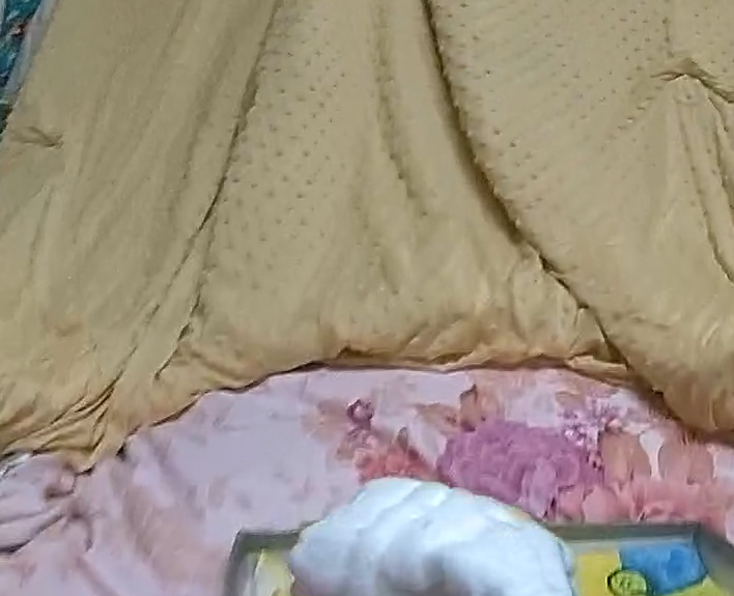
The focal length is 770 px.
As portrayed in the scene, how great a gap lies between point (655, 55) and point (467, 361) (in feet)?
1.825

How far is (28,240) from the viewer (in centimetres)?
87.8

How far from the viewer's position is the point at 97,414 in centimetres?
66.2

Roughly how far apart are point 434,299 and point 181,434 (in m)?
0.254

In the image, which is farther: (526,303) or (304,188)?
(304,188)

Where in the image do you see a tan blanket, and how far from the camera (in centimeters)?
(524,157), 85.7 centimeters

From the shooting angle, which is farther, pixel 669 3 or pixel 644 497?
pixel 669 3

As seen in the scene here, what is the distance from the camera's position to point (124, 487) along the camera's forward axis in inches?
22.86

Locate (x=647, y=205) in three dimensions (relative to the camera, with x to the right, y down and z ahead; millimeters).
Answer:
(322, -116, 869)

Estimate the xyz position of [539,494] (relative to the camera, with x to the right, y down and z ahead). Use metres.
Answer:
(0.136, 0.156, 0.593)

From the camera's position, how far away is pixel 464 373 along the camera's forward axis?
690 mm

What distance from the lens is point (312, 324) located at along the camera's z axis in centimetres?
70.1

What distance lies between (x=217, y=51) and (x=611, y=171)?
0.525 metres

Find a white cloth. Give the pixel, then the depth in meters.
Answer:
[441,571], 0.143 meters

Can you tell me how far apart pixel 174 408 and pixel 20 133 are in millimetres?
548

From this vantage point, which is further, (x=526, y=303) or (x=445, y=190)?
(x=445, y=190)

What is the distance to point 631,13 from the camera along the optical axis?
38.70 inches

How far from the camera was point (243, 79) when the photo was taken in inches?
35.75

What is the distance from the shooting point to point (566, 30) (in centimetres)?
96.7
